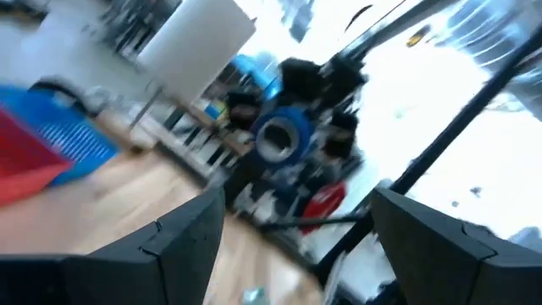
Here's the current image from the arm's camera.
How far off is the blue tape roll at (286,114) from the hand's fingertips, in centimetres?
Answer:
19.8
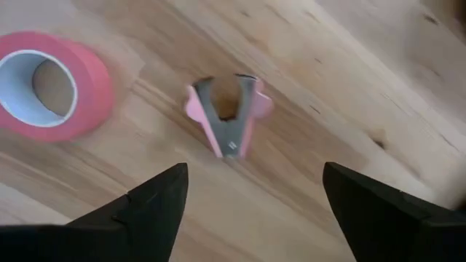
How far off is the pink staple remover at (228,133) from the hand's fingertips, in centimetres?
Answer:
5.2
